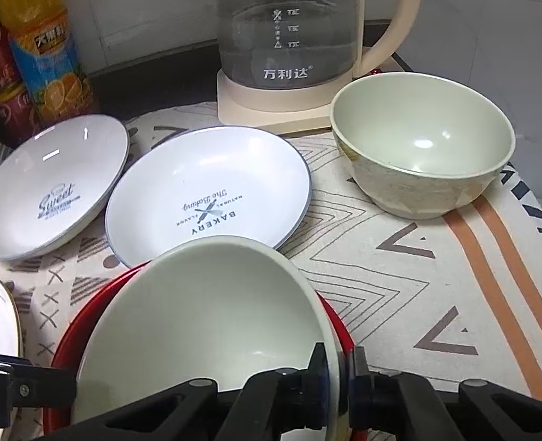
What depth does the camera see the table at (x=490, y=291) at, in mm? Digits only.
269
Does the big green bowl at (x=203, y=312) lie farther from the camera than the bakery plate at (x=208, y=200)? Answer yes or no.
no
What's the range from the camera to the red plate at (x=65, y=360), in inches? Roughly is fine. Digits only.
7
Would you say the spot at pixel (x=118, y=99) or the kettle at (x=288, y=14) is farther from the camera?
spot at pixel (x=118, y=99)
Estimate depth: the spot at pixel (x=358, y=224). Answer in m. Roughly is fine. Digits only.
0.32
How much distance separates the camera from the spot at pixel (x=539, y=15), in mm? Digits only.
528
